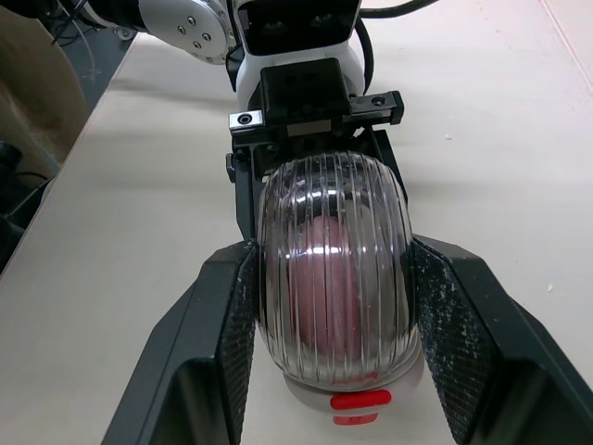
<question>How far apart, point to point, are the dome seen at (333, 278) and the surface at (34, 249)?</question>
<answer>roughly 213 mm</answer>
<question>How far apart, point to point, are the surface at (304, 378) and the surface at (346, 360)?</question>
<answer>roughly 13 mm</answer>
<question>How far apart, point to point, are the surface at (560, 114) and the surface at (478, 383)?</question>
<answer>roughly 274 mm</answer>
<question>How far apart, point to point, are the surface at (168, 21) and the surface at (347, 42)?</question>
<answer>roughly 138 mm</answer>
